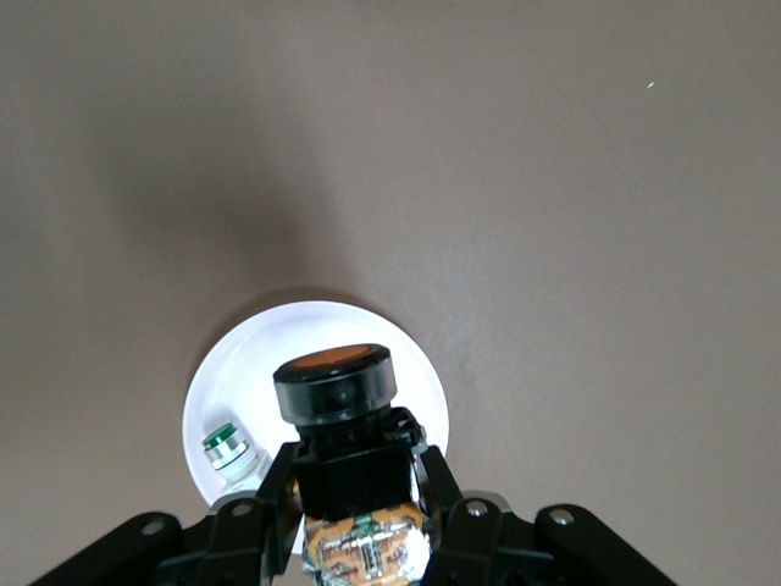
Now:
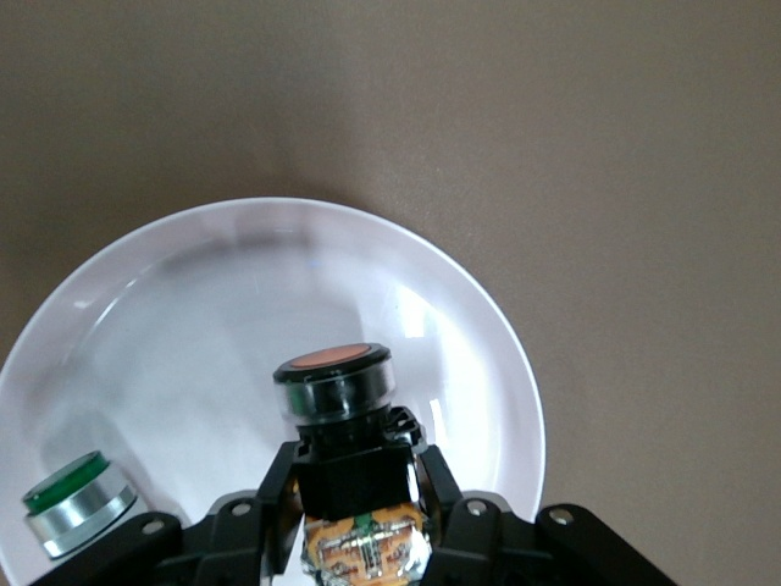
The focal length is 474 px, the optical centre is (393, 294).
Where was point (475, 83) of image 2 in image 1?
[403, 231]
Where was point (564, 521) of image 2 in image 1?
on the gripper
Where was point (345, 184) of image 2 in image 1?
[341, 287]
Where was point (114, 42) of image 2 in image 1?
[228, 229]
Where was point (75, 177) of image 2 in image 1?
[212, 293]
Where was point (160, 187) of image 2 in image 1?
[251, 295]
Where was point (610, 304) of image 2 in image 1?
[486, 338]
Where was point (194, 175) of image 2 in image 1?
[267, 288]
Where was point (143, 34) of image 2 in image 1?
[241, 224]
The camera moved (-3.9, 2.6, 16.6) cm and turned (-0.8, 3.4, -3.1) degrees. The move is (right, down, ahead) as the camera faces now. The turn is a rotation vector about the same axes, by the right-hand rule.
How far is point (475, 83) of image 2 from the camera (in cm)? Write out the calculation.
Same point in image 1: (403, 231)
Lens distortion: small
Corrected for the turn = (403, 231) rotated by (0.8, -3.4, 3.1) degrees = (378, 224)
Shift in y = 224 - 83 = 141 px
Pixels from centre = 224 - 294 = -70 px
Depth = (focal length * move down - pixels from centre * move ahead) / shift = (474 * 2.6 - (-70) * 16.6) / 141 = (1232.4 - (-1162)) / 141 = 2394.4 / 141 = 17.0 cm
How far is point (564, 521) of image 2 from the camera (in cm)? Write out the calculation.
Same point in image 1: it moves with the camera, so can't triangulate
Depth: about 10.6 cm
